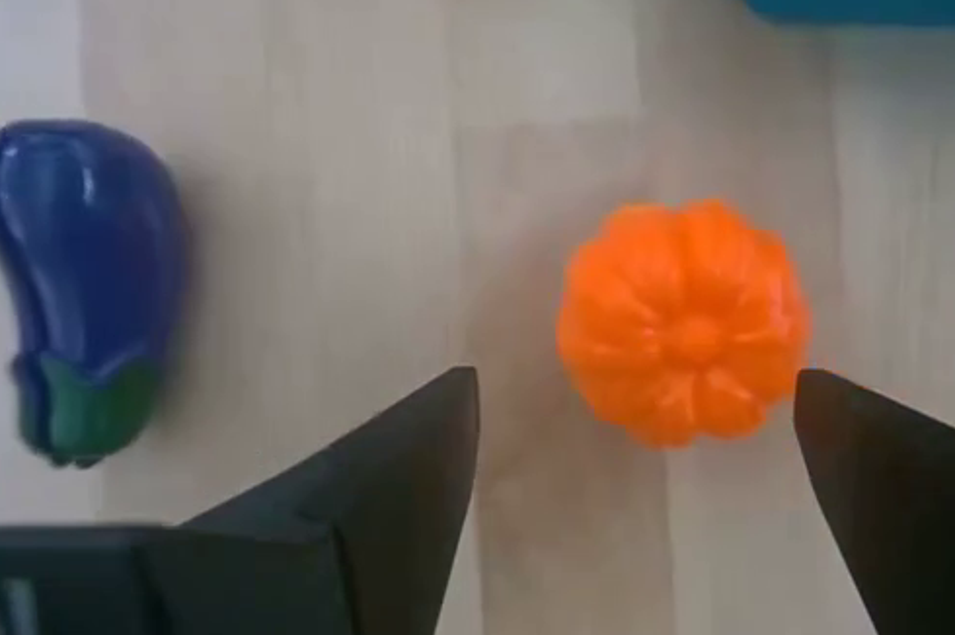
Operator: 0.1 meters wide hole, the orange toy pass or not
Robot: Yes.
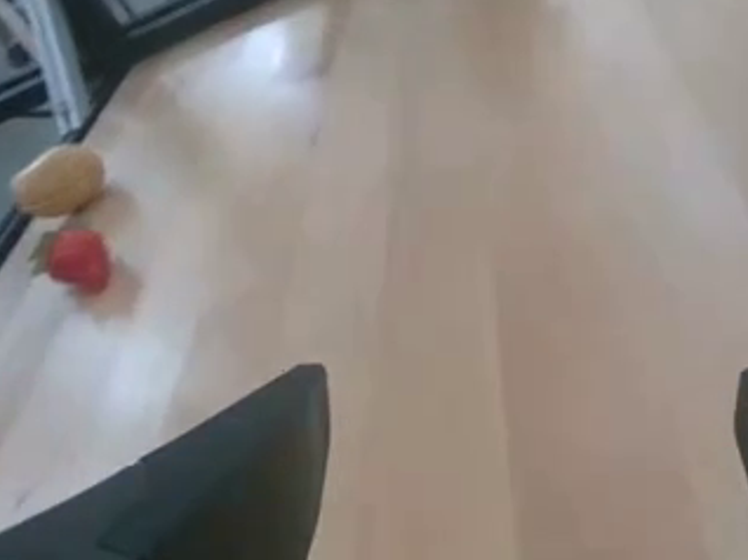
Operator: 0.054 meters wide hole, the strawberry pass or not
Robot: Yes.
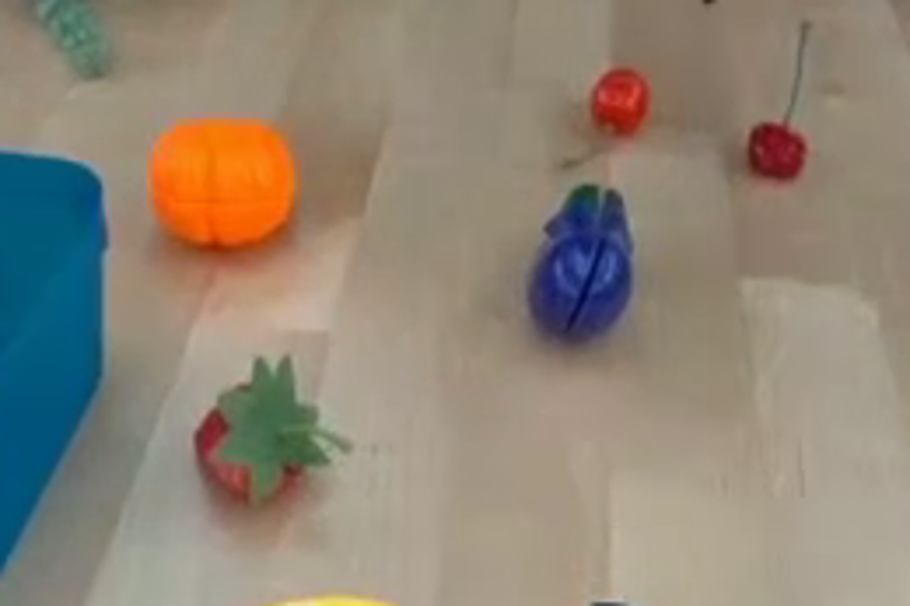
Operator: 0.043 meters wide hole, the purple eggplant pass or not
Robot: Yes.
